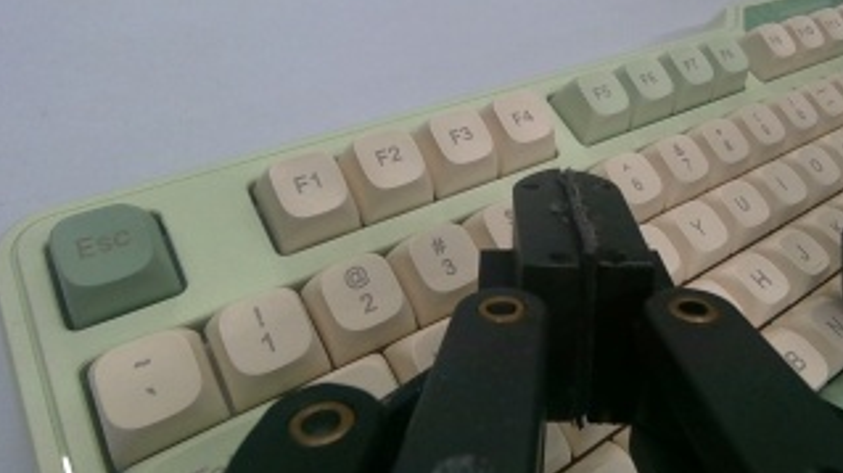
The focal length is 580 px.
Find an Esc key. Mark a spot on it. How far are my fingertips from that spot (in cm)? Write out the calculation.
Where the fingertips would meet: at (553, 221), depth ≈ 11.2 cm
Esc key: at (112, 260), depth ≈ 10.1 cm
Forward = object depth - fingertip depth = 10.1 - 11.2 = -1.1 cm
Right of the fingertips ≈ -7.9 cm
Down from the fingertips ≈ 0.7 cm
Distance = √(forward² + right² + down²) = √((-1.1)² + (-7.9)² + 0.7²) = 8.0 cm
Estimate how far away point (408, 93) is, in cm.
20.0
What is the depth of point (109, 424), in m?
0.089
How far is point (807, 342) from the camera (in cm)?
13.5
